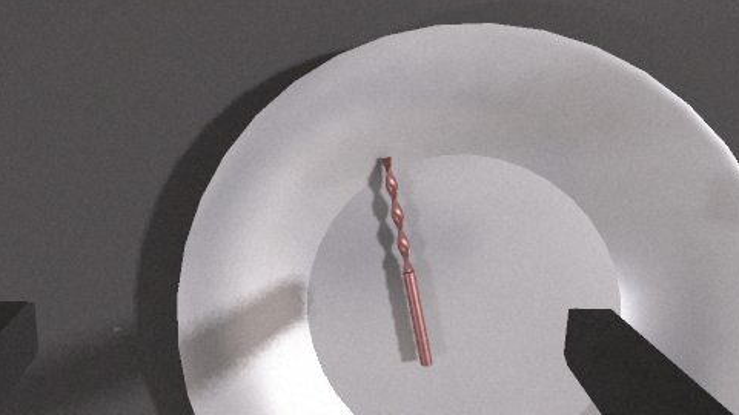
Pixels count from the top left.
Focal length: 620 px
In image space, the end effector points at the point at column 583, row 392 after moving down.
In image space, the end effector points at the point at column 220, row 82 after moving up.
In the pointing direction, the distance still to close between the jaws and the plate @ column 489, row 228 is 5.5 centimetres.
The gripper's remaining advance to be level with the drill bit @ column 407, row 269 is 4.9 centimetres.
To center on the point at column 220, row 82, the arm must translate left.
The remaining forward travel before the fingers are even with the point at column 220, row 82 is 7.2 centimetres.
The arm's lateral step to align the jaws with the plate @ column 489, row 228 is 4.8 centimetres right.
